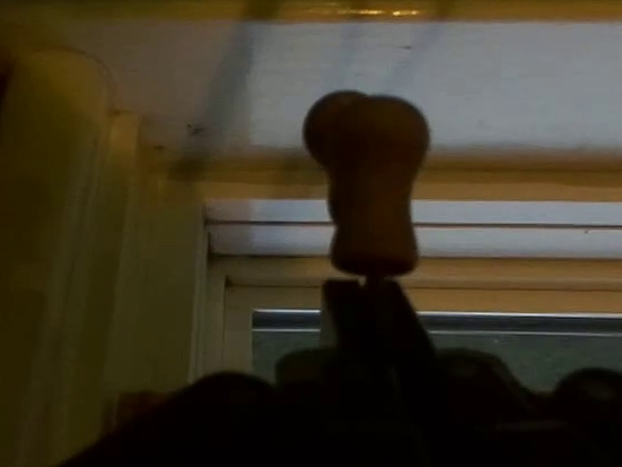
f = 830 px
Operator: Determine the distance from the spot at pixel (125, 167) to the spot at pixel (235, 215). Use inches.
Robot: About 2.9 inches
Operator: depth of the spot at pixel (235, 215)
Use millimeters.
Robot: About 428 millimeters
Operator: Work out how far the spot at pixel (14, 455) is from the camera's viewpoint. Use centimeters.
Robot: About 24.0 centimeters
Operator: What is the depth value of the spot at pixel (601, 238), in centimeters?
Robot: About 46.1 centimeters
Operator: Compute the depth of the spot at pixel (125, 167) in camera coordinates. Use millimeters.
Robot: About 375 millimeters
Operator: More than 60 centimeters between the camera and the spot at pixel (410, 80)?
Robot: Nope
